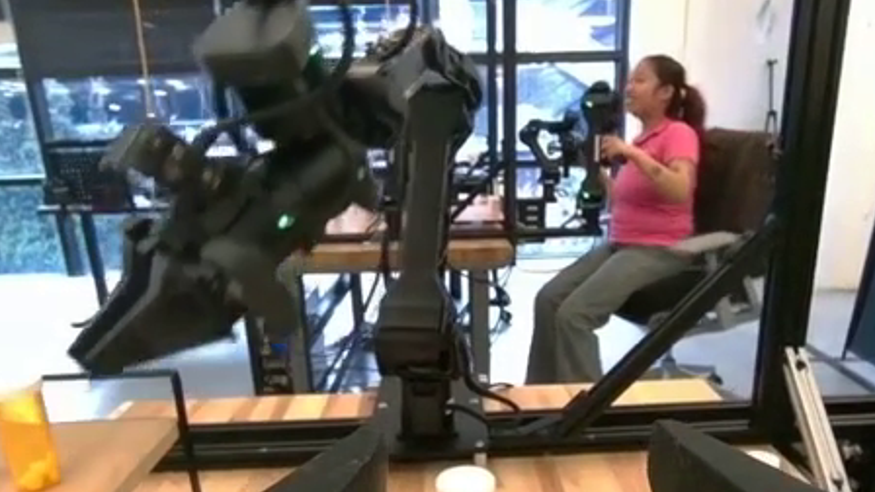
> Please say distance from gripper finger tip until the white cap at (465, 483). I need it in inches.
About 15.3 inches straight-line.
